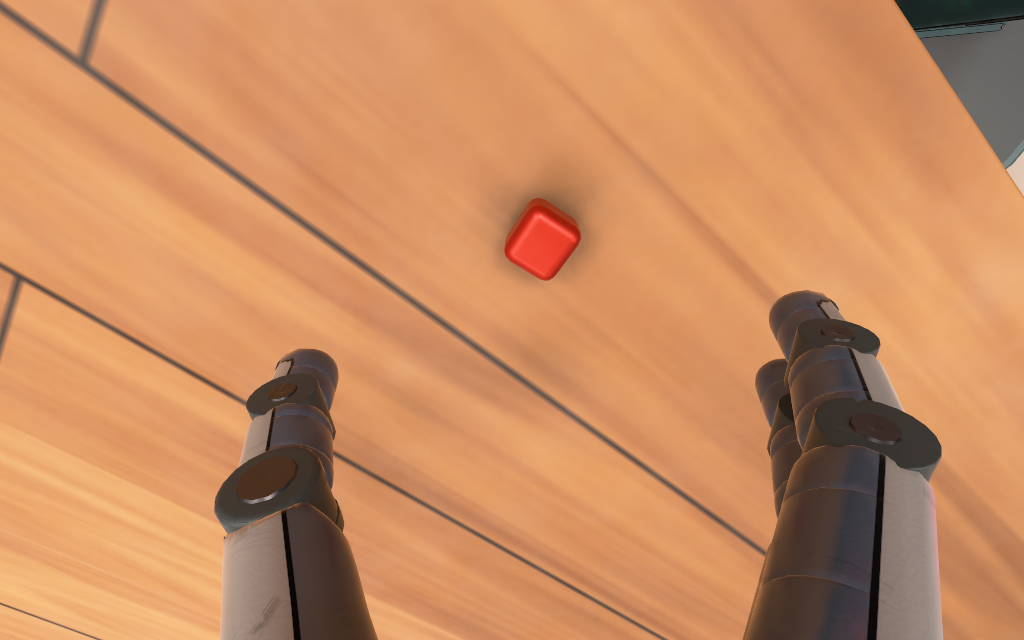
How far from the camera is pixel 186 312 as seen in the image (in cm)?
24.8

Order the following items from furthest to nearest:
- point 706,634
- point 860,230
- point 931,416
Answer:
point 706,634, point 931,416, point 860,230

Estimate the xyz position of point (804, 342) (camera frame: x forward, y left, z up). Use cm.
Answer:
(8.6, -5.7, -0.4)

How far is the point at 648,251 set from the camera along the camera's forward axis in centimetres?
21.9

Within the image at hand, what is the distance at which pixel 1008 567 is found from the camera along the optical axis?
32.3 centimetres

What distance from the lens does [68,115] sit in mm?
200

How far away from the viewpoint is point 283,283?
9.31 inches

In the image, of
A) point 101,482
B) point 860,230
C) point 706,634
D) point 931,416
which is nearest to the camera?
point 860,230

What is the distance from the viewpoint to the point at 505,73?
18.4cm

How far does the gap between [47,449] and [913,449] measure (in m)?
0.457

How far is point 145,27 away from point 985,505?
0.538 meters

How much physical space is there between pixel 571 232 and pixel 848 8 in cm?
13.3

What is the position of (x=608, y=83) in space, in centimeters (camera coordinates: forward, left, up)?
(18.4, -4.0, 9.9)

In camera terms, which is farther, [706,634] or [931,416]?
[706,634]

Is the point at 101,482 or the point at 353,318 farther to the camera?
the point at 101,482

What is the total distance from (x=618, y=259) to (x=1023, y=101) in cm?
85.9

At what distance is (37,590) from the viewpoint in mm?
397

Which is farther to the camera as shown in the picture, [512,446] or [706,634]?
[706,634]

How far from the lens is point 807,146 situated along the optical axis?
0.193 meters

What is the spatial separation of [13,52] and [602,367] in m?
0.308

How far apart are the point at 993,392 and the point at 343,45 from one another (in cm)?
38.2

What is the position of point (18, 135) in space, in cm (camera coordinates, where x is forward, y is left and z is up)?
(20.5, 22.9, 8.6)

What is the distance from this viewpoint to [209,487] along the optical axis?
319mm
